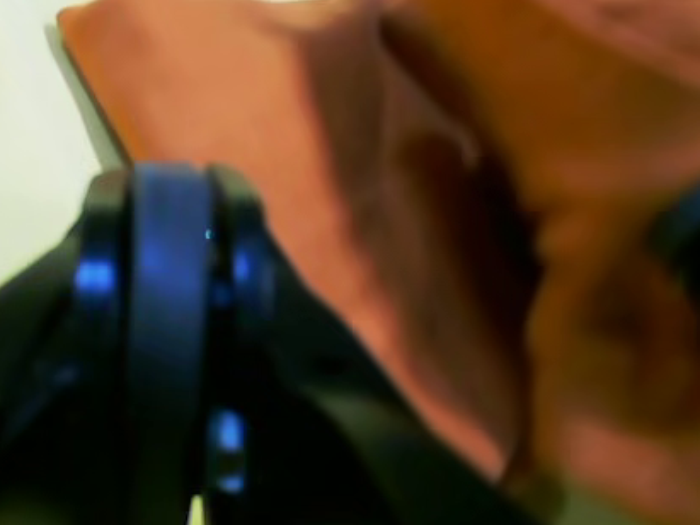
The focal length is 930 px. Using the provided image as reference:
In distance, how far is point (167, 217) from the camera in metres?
0.099

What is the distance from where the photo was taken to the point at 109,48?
0.599 feet

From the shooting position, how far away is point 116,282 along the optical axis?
9.6cm

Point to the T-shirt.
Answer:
(578, 179)

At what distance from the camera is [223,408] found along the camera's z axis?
0.322 ft

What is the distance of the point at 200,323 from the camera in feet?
0.313

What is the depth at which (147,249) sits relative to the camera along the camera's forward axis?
9.6cm
